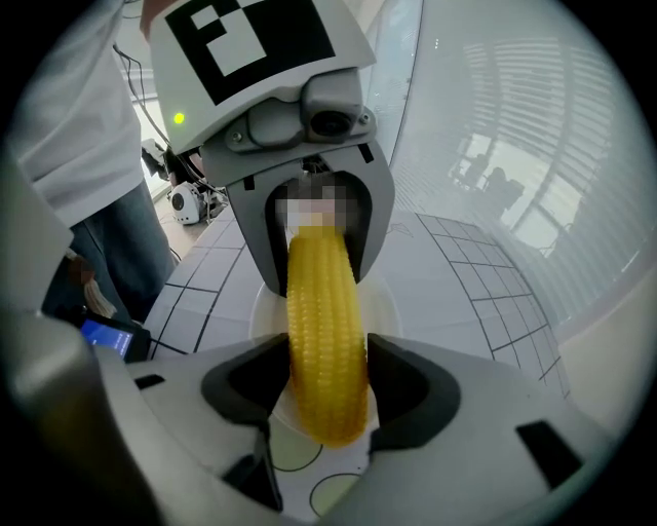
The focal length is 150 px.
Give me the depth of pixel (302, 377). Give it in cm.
7.3 centimetres
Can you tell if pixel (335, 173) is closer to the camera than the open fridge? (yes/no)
I can't find the open fridge in this picture.
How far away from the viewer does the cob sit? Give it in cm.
7.8 centimetres
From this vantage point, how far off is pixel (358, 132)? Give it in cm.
7.2 centimetres
